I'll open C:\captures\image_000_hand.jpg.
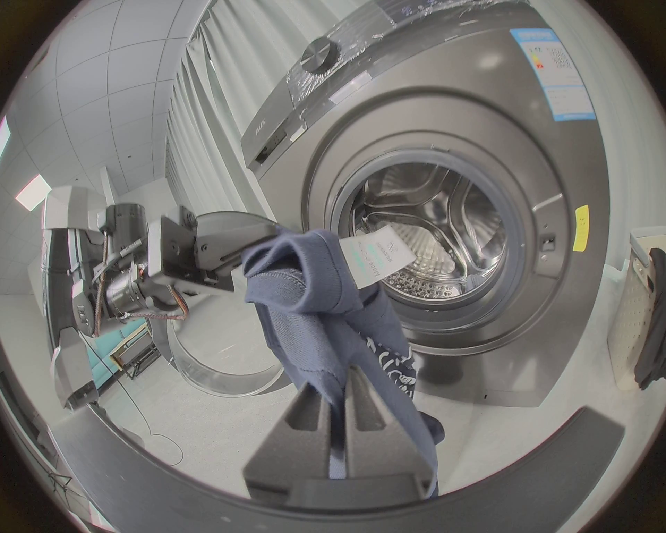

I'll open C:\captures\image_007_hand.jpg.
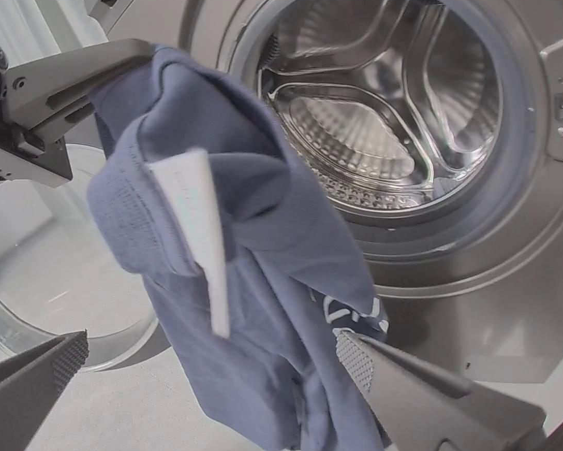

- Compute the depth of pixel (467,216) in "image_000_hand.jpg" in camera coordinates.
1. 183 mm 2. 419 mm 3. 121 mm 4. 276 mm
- 2
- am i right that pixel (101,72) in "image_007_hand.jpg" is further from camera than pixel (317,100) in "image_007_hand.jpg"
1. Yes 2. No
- 2
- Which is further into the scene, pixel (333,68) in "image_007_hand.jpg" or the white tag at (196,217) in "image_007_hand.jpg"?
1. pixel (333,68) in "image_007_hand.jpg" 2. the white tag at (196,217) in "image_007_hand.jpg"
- 1
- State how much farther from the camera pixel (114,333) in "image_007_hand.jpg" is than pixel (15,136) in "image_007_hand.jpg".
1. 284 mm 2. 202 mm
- 1
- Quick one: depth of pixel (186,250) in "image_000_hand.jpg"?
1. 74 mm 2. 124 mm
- 2
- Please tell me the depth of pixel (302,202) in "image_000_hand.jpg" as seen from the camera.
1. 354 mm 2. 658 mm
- 1
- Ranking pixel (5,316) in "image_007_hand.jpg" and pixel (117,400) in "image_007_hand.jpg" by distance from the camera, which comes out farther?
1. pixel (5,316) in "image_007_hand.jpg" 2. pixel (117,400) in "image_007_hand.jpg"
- 2
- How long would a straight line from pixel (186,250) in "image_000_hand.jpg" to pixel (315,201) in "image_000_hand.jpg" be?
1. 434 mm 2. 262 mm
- 2
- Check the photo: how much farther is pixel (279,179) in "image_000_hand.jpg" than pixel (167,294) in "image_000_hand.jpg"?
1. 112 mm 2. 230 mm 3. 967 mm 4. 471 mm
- 2
